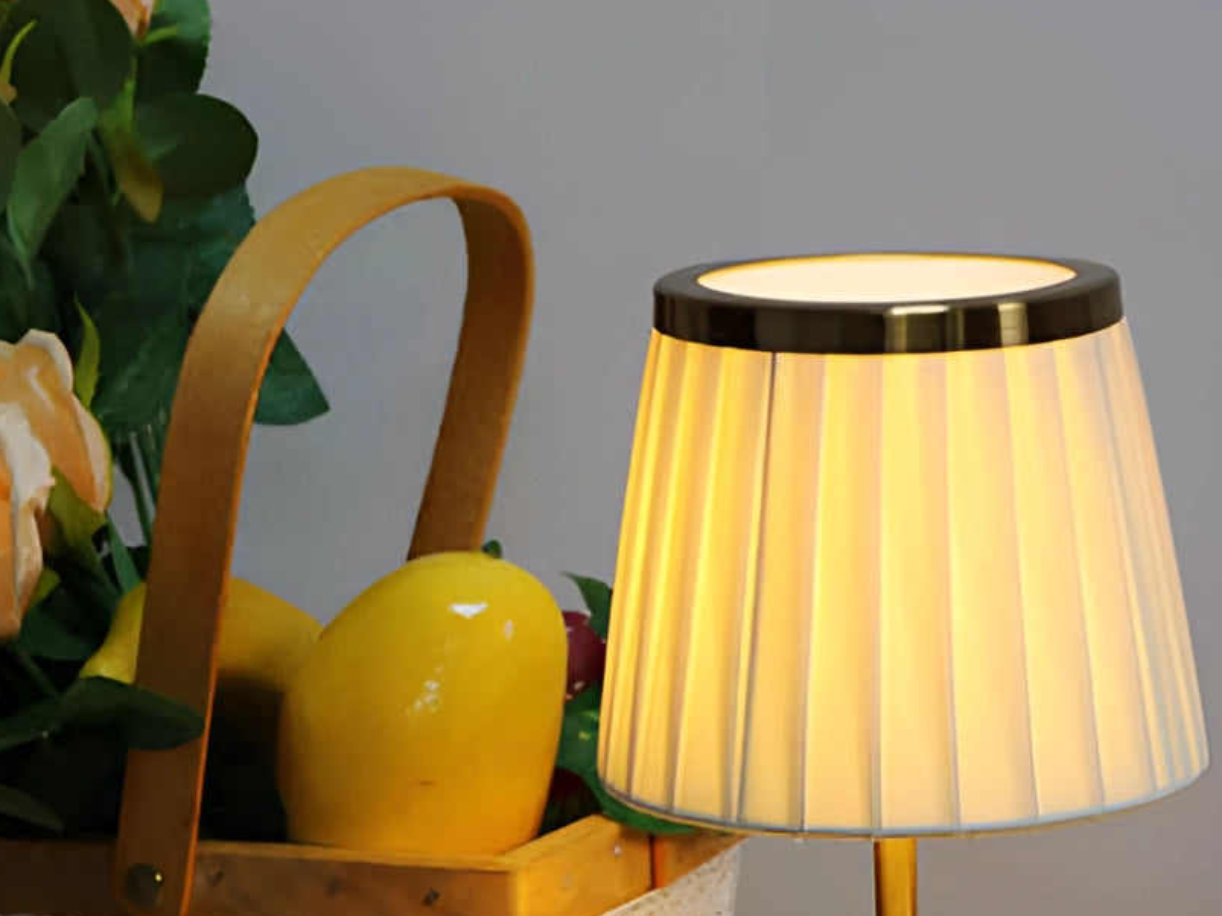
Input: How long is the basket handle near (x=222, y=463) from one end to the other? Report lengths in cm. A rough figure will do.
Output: 18 cm
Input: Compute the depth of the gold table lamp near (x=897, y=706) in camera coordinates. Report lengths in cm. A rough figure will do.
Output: 72 cm
